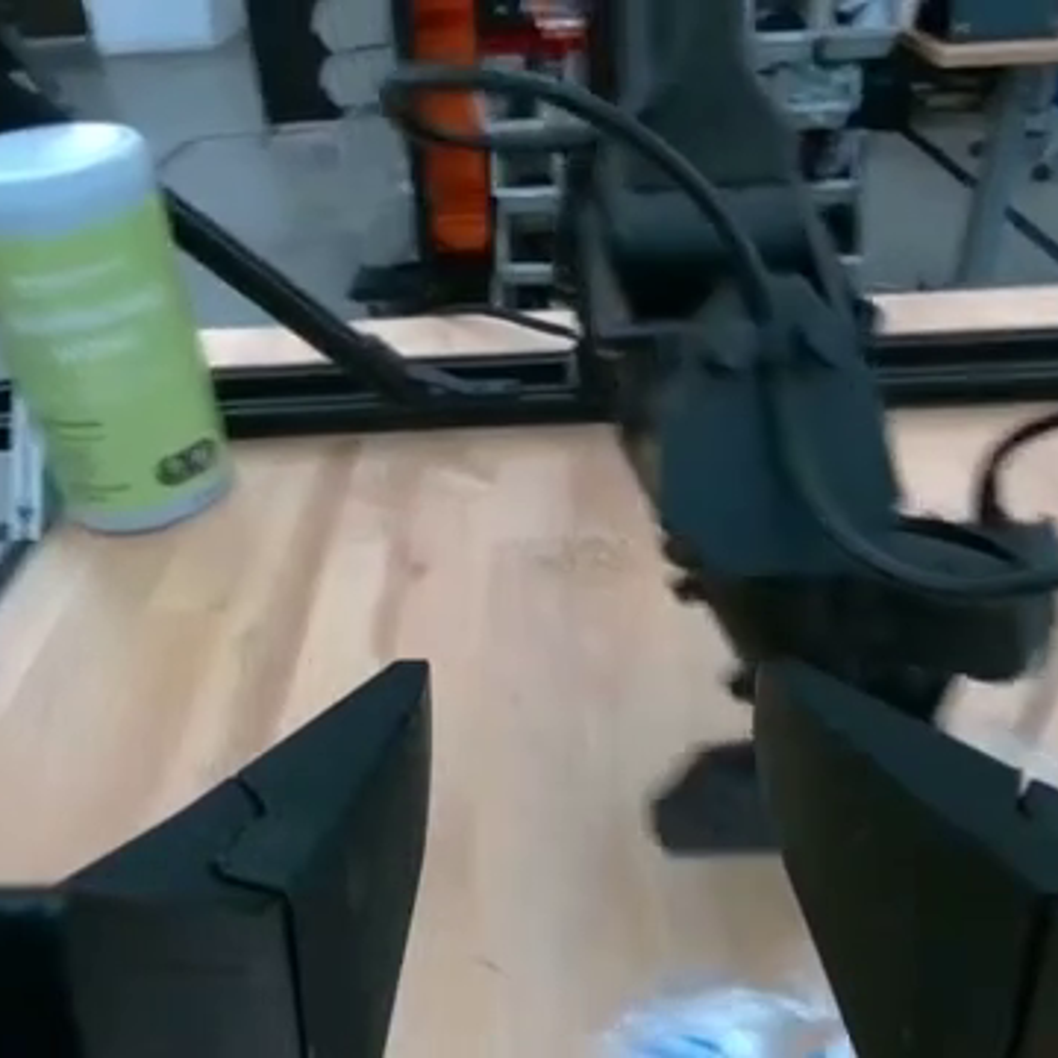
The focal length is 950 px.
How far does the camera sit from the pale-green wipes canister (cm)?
Around 45.2 cm
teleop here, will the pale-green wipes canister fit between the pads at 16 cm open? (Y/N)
Y
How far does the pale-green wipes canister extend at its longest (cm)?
Around 22.2 cm
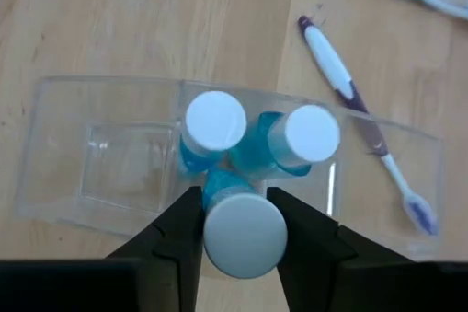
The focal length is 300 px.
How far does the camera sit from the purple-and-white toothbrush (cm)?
Around 21.5 cm
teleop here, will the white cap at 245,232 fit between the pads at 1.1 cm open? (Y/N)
N
